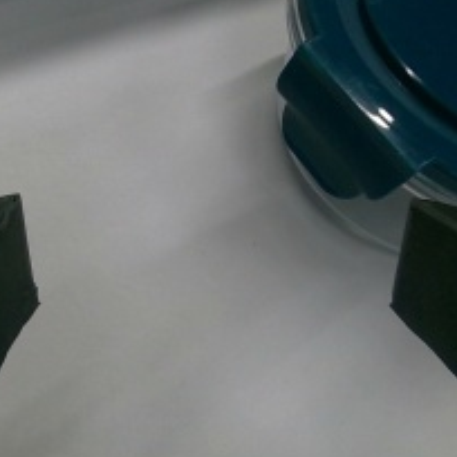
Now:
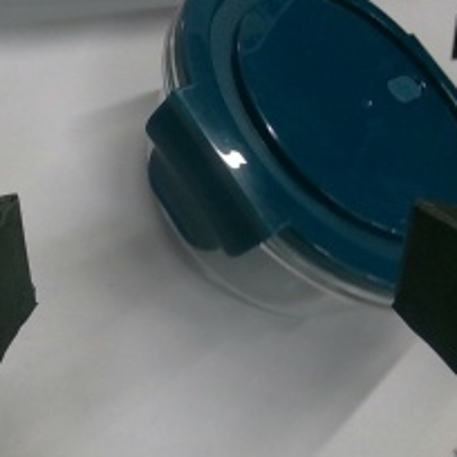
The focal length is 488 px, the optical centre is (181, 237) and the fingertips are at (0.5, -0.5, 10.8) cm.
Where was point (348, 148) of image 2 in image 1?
out of view
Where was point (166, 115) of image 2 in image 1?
[295, 69]
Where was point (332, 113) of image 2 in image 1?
out of view
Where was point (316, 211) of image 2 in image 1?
out of view
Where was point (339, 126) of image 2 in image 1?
out of view
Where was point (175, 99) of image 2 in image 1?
[303, 52]
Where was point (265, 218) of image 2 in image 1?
[407, 156]
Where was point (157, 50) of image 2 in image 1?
[282, 13]
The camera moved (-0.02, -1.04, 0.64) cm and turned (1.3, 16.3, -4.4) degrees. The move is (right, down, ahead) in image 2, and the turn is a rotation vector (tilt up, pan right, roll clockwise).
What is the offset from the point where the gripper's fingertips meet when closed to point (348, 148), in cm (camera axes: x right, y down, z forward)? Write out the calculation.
In image 1: out of view, so can't triangulate
Depth ≈ 16.1 cm
Right of the camera = (x - centre x) · depth / focal length = (348 - 181) · 16.1 / 488 = 5.5 cm
Down from the camera = (y - centre y) · depth / focal length = (148 - 237) · 16.1 / 488 = -2.9 cm
From the fingertips = (right, down, depth) - fingertips = (5.5, -2.9, 16.1) - (0.5, -0.5, 10.8) = (5.0, -2.4, 5.3) cm
Between the fingers? no
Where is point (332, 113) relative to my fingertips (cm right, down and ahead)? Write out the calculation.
In image 1: out of view, so can't triangulate
Depth ≈ 16.6 cm
Right of the camera = (x - centre x) · depth / focal length = (332 - 181) · 16.6 / 488 = 5.1 cm
Down from the camera = (y - centre y) · depth / focal length = (113 - 237) · 16.6 / 488 = -4.2 cm
From the fingertips = (right, down, depth) - fingertips = (5.1, -4.2, 16.6) - (0.5, -0.5, 10.8) = (4.6, -3.7, 5.8) cm
Between the fingers? no
